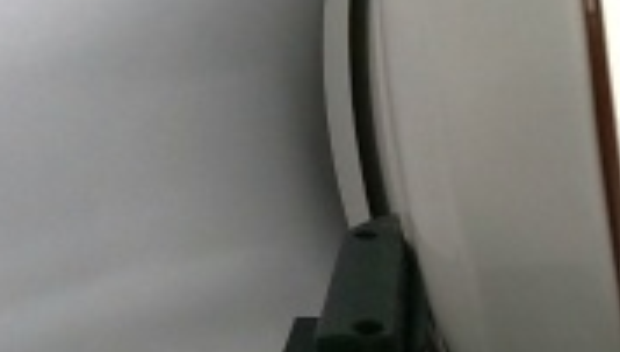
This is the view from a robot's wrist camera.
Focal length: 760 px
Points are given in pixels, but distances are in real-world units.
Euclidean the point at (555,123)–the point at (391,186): 0.047 metres
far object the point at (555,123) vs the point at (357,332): The point at (357,332)
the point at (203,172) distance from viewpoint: 0.139 metres
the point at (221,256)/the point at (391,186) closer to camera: The point at (391,186)
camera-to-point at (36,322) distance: 0.118 metres
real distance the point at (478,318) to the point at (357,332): 0.016 metres
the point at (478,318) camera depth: 0.063 metres
